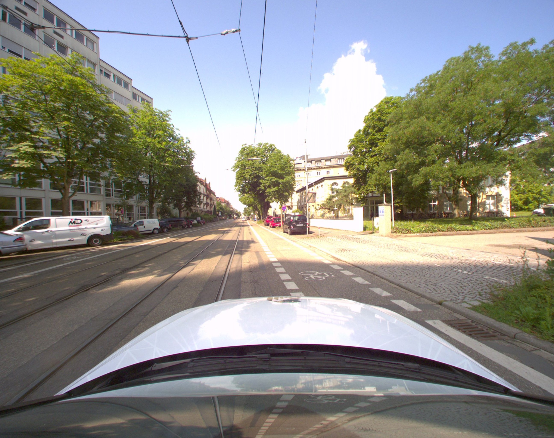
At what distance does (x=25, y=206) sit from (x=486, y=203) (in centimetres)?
5712

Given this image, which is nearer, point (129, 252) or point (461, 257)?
point (461, 257)

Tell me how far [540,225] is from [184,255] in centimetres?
1176

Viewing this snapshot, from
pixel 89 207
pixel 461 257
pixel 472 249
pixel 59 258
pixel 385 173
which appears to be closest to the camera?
pixel 461 257

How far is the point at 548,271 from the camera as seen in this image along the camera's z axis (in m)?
3.61

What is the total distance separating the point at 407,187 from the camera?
19.4 metres

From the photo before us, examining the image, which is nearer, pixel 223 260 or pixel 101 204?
pixel 223 260

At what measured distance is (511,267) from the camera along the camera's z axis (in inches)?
149

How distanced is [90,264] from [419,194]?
2597 cm

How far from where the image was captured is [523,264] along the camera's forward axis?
3.90 meters

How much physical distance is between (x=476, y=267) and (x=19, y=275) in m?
13.2

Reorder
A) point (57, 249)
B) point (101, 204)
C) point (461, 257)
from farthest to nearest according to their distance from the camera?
point (101, 204), point (57, 249), point (461, 257)

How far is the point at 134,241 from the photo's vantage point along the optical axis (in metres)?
15.6

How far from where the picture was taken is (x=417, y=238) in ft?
38.4

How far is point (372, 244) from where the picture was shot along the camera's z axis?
10.7m

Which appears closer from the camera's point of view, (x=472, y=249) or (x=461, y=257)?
(x=461, y=257)

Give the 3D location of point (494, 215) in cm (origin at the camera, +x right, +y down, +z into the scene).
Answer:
(3085, -31, 2987)

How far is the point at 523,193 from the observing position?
38.8 metres

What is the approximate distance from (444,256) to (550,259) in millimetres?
3891

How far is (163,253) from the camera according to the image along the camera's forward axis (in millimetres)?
9309

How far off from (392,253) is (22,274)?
488 inches

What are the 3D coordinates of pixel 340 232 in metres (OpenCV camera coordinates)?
(4.86, 1.20, 16.85)

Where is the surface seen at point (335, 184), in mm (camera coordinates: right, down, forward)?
(9864, -5895, 37215)
